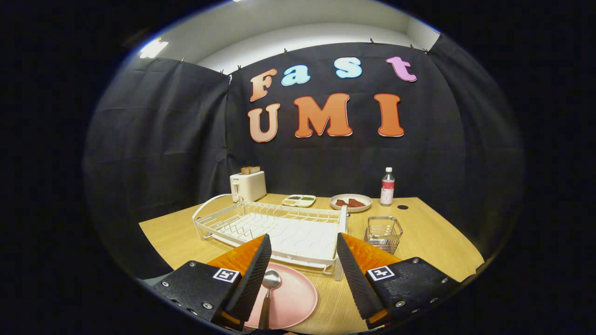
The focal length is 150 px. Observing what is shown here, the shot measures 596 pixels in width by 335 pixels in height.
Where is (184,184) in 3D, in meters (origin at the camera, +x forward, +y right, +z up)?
(0.817, -0.819, -0.084)

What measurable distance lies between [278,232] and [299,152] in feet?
1.974

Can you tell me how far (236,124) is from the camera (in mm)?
1052

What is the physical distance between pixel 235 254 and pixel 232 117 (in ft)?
4.064

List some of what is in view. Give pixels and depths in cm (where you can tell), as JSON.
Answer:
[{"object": "table", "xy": [437, 237]}, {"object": "divided dish", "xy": [298, 200], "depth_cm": 71.8}, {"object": "white wire dish rack", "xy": [279, 228]}, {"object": "small wire basket", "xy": [383, 232]}, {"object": "metal spoon", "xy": [270, 285], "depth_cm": 19.3}, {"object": "pink plate", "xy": [294, 298]}]

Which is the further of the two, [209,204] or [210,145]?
[210,145]

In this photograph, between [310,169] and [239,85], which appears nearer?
[310,169]

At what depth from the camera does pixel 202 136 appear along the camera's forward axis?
36.40 inches

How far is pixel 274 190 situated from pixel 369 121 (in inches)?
30.62

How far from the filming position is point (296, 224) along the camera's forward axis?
0.465 metres

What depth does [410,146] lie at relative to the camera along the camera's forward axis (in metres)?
0.671

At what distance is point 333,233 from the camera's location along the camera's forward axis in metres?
0.395

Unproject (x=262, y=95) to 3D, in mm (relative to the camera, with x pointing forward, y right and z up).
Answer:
(953, -293, 664)

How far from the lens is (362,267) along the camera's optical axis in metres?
0.078

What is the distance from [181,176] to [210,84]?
877 millimetres

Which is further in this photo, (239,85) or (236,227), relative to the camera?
(239,85)

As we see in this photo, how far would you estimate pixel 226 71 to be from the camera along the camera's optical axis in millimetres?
1056

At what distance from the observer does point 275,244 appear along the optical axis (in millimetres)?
362
